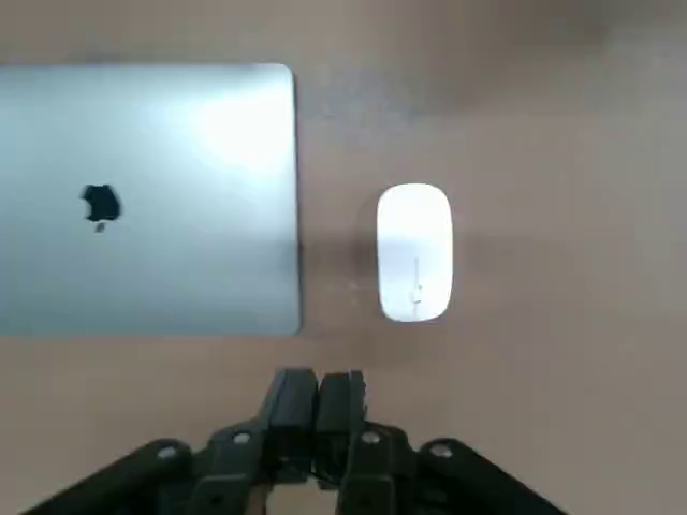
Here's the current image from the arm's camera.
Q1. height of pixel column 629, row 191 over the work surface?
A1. approx. 0.0cm

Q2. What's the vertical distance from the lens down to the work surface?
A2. approx. 33.8cm

